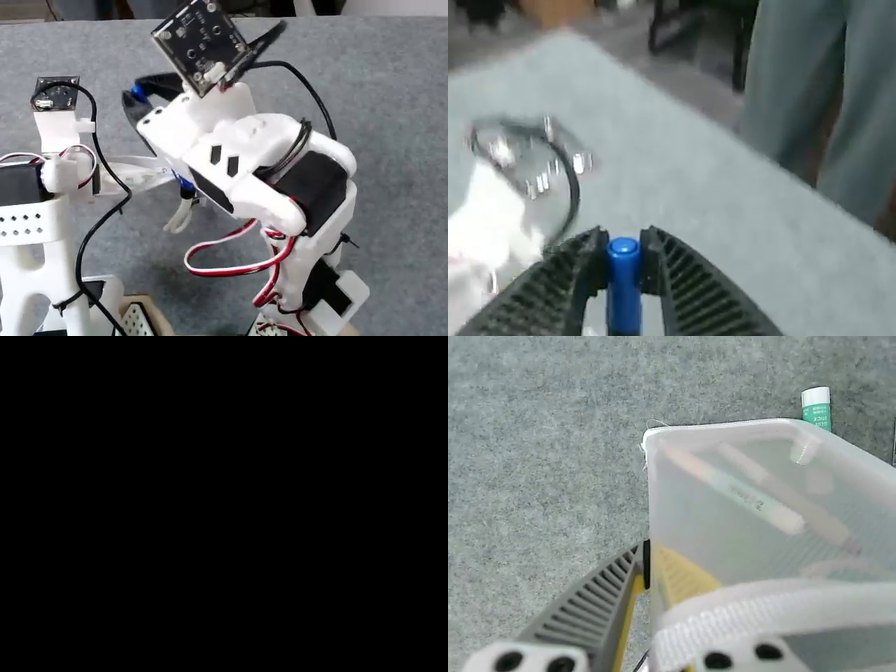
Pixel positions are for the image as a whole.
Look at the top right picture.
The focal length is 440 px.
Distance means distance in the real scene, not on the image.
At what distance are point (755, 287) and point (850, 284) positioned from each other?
0.10m

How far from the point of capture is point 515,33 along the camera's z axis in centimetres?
200.8

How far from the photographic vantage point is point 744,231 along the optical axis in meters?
0.49

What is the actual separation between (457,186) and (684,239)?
0.26m

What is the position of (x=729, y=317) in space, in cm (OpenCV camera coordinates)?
(1.2, 3.1, 9.5)

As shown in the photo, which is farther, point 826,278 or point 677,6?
point 677,6

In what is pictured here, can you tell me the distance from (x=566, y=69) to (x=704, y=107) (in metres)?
1.10

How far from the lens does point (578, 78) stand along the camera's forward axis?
2.101ft

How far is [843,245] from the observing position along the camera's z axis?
497 millimetres

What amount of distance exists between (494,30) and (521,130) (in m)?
1.69

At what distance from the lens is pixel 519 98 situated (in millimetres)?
599

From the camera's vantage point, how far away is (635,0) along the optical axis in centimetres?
219.9

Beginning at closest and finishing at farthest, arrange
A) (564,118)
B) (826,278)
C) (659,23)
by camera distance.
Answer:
(826,278), (564,118), (659,23)

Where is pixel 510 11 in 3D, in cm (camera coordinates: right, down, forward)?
(-79.0, -76.6, 213.4)

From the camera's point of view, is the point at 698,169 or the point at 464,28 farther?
the point at 464,28

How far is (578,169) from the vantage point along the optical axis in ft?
1.73

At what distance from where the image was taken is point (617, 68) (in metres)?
0.66

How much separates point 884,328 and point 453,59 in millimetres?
1896

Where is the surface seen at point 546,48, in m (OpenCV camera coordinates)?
(-0.194, -0.185, 0.678)

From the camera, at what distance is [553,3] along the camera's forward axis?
6.603 ft

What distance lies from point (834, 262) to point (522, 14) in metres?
2.05

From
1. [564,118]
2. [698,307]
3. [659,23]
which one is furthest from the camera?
[659,23]

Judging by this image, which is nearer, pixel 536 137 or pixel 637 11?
pixel 536 137
